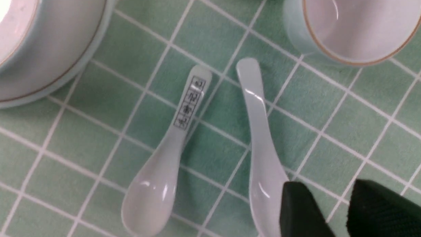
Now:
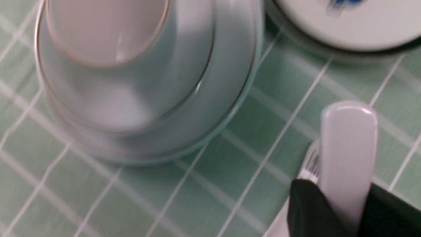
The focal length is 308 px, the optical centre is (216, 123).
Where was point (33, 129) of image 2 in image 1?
out of view
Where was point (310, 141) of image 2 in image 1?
[190, 66]
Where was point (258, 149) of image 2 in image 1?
[137, 78]
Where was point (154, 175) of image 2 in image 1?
[28, 111]
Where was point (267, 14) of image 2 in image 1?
out of view
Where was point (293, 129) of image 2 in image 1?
[172, 54]
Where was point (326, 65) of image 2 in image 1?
out of view
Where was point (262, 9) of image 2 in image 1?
out of view
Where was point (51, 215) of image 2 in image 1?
out of view
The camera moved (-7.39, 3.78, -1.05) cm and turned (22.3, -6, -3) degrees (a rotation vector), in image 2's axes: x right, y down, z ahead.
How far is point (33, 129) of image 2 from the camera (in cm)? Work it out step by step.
In image 1: out of view, so can't triangulate
Estimated depth ≈ 26.8 cm
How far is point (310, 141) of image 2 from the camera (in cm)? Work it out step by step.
In image 1: (190, 66)
Lens distortion: small
Corrected for the turn = (190, 66) rotated by (-22.3, 6, 3) degrees = (223, 187)
Parallax in x = 223 − 310 = -87 px
Pixels from centre = 223 − 216 = 7 px
Depth = (focal length × move right − pixels from centre × move ahead) / parallax = (308 × (-7.39) − 7 × (-1.05)) / (-87) = (-2276.12 − (-7.35)) / (-87) = -2268.77 / (-87) = 26.1 cm
